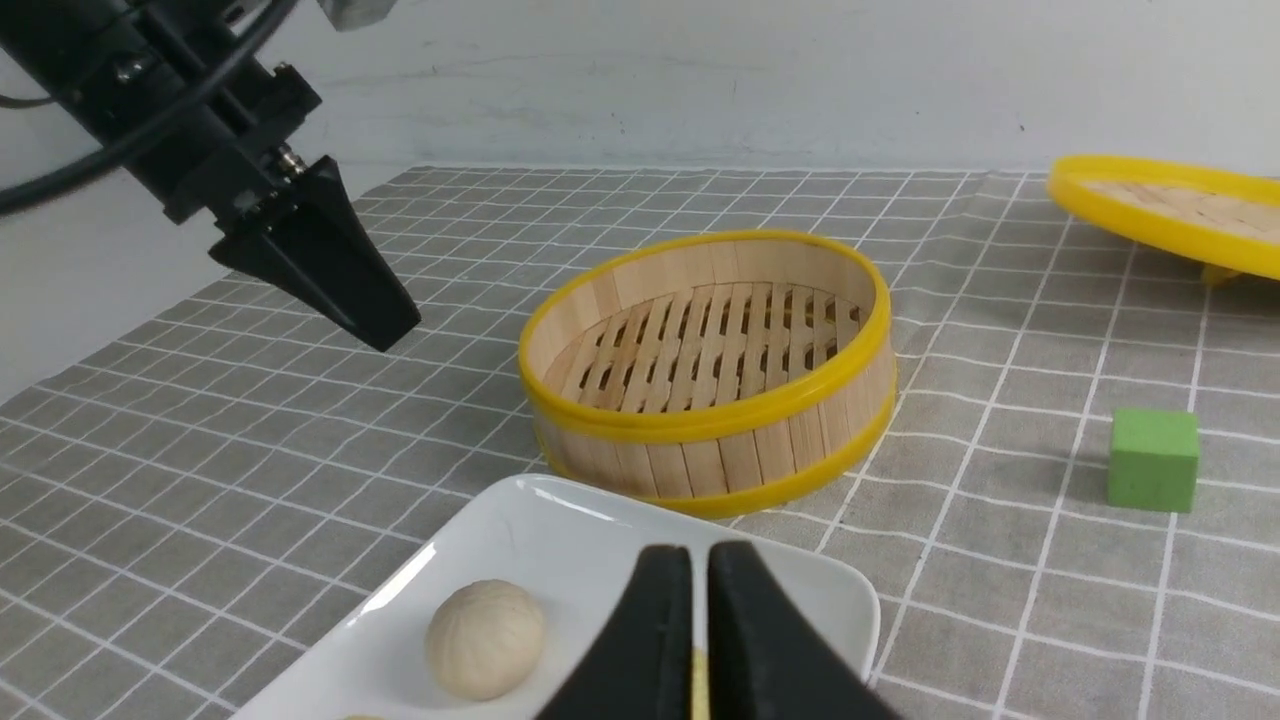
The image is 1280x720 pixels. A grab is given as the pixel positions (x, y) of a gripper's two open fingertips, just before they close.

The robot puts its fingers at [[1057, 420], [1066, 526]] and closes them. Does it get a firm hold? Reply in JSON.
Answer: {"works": false, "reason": "misses"}

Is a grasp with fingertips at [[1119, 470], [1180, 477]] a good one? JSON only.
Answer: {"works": false, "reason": "too_narrow"}

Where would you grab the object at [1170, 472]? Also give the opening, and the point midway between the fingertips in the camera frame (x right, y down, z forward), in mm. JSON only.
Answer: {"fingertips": [[1082, 468], [1219, 479]], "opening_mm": 57, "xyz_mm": [232, 46, 433]}

